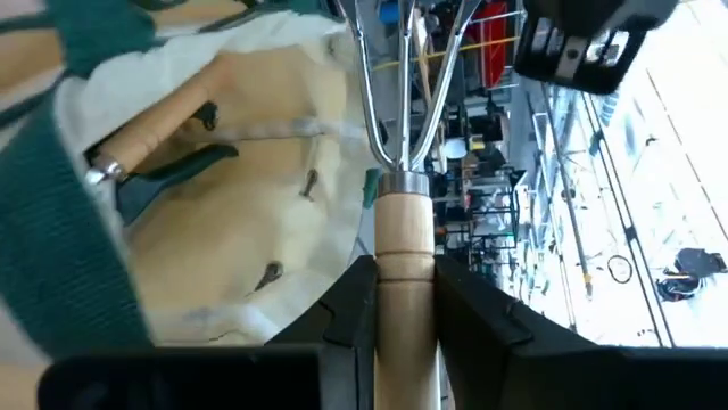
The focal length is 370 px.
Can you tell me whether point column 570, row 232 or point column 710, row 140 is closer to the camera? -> Point column 710, row 140.
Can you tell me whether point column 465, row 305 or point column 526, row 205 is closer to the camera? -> Point column 465, row 305.
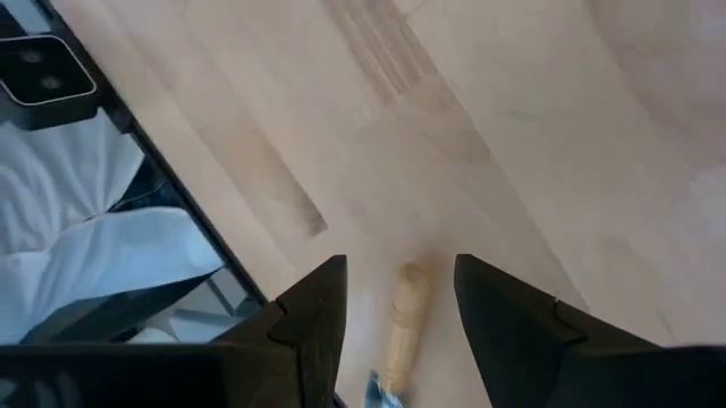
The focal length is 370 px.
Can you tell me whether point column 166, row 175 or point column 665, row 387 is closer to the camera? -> Point column 665, row 387.
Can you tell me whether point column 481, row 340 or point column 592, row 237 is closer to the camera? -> Point column 481, row 340.
